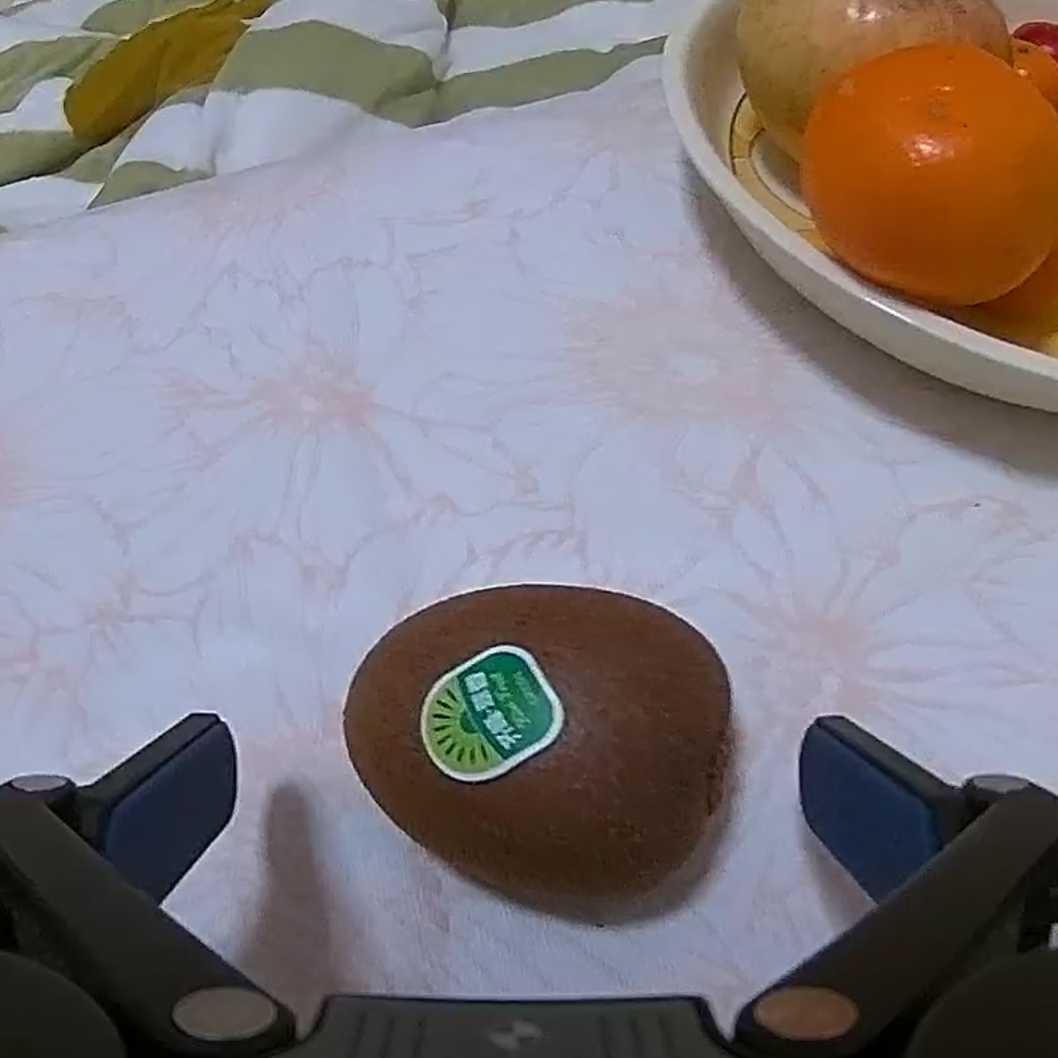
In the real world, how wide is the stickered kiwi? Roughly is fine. 6 cm
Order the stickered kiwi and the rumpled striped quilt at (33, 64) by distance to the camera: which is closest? the stickered kiwi
